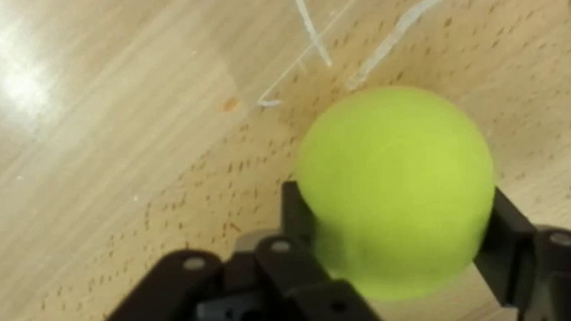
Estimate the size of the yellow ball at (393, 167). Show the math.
Actual span ≈ 6.2 cm
Opposite edges: (375, 88), (424, 294)
Span in the image = √((424 − 375)² + (294 − 88)²) = 212 px
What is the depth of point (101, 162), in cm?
18.8
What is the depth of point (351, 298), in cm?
9.7
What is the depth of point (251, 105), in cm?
17.9
